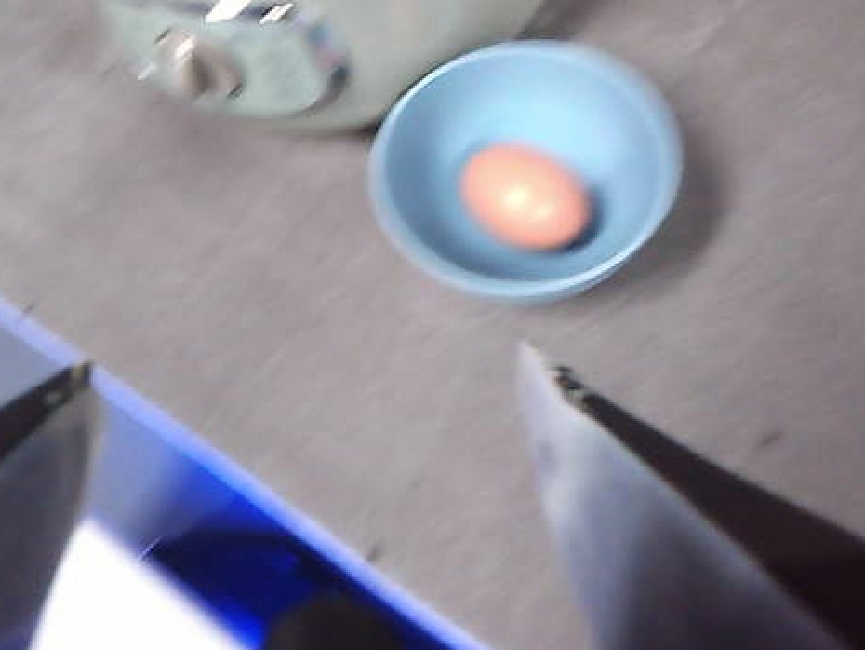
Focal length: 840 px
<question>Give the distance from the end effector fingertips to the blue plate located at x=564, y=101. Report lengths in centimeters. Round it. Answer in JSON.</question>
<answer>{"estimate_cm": 28}</answer>
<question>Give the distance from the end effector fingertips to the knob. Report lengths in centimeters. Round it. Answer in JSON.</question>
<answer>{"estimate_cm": 26}</answer>
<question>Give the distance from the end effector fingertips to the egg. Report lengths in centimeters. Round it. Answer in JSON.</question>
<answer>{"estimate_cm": 24}</answer>
